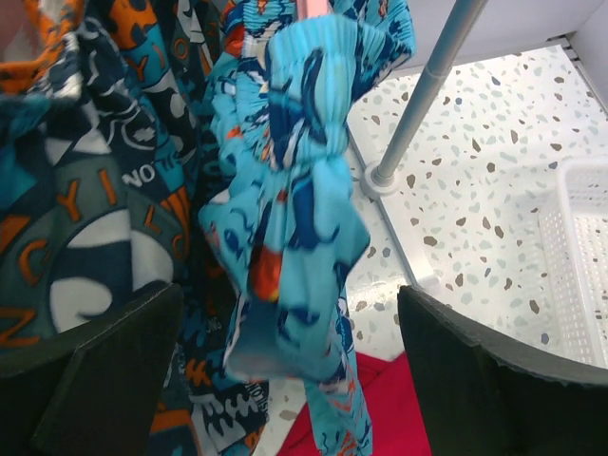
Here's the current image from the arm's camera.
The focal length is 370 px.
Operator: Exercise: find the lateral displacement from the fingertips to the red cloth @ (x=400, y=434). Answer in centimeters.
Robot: right 12.2
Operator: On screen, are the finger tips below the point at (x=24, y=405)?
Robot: no
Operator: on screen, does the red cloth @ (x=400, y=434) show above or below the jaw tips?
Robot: below
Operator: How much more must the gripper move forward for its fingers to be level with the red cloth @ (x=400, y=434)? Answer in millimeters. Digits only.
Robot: 35
